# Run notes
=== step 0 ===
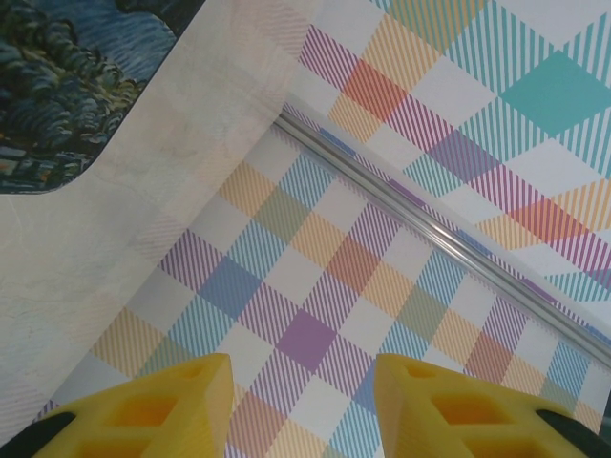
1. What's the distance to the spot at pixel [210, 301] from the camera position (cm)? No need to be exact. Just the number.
69
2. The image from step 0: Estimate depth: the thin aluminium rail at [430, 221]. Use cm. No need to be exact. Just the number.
79
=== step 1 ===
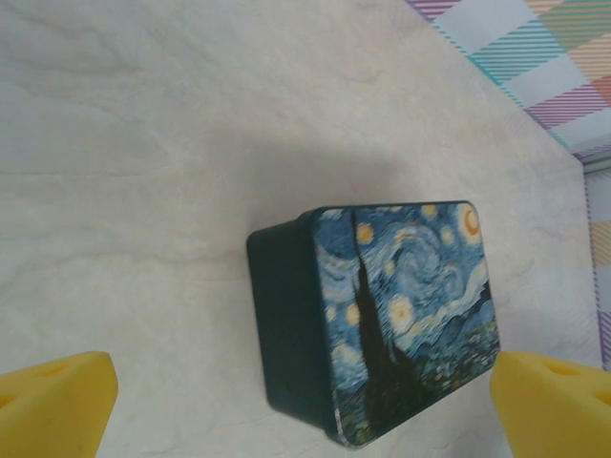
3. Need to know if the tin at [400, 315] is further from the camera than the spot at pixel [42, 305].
Yes
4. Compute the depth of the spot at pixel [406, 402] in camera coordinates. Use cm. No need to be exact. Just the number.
22
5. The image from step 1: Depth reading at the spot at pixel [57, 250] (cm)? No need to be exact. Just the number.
19
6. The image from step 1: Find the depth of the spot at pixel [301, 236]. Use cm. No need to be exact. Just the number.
20
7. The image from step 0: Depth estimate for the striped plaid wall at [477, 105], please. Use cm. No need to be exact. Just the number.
50
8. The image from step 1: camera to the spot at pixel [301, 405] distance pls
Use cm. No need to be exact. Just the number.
21
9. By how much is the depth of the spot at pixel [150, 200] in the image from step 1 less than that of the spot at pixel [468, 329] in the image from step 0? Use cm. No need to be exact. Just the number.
57
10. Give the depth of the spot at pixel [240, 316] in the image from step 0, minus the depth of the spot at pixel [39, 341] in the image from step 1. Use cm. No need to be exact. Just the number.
51
